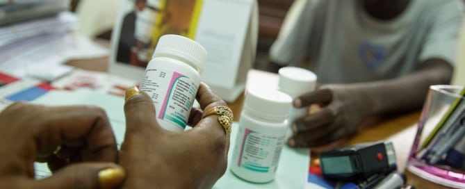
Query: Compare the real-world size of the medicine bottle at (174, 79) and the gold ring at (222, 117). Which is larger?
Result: The medicine bottle.
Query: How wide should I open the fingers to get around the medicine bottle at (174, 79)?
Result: About 0.049 metres.
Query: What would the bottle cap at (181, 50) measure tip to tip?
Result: About 0.045 metres.
